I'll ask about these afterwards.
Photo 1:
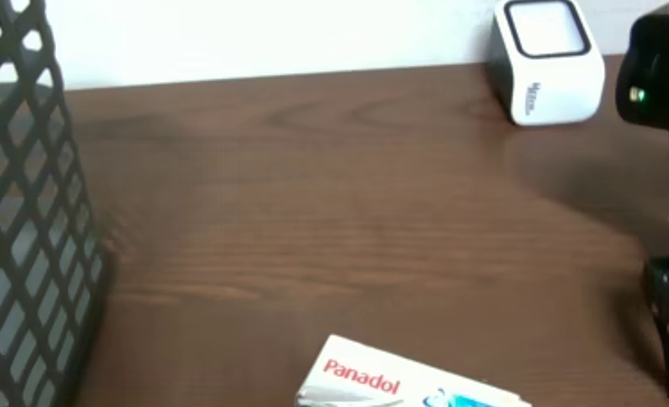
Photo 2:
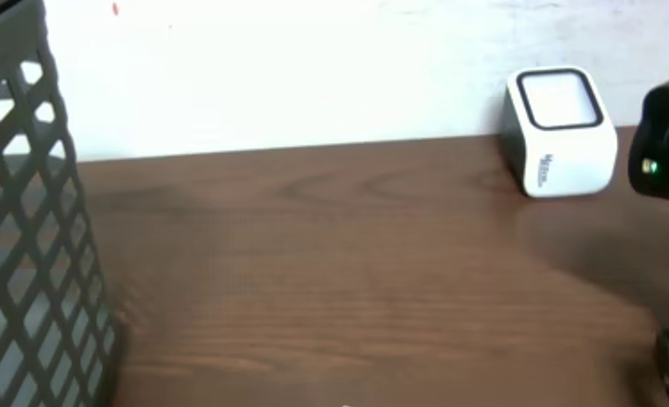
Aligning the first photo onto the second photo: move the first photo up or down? down
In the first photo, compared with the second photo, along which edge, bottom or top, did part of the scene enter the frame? bottom
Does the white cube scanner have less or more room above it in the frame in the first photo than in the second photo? less
